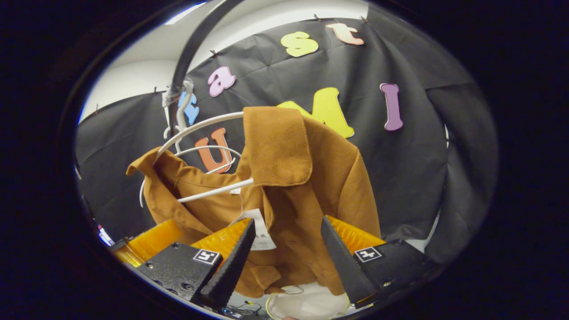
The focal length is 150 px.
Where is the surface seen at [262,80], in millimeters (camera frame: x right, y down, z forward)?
(-130, -513, 649)

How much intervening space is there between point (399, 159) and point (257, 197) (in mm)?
836

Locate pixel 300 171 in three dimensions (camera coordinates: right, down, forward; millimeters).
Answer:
(13, 8, 131)

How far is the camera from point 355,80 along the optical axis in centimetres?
56.1

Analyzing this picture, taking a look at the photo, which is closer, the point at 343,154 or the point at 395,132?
the point at 343,154

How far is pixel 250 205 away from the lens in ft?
0.561

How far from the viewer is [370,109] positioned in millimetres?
585

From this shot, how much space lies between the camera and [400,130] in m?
0.581

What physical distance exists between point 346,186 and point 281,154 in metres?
0.093

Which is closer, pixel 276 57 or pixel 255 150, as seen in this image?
pixel 255 150

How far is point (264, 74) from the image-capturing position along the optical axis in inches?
25.15

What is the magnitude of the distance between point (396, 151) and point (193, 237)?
0.917m

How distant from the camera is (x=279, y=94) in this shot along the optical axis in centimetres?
64.9

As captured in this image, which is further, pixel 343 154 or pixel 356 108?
pixel 356 108

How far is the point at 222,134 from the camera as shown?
2.429 feet

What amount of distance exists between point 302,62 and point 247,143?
76.8 cm

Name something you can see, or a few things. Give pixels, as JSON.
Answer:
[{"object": "laundry hamper", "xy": [310, 304]}]

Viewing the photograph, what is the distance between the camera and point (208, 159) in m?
0.807
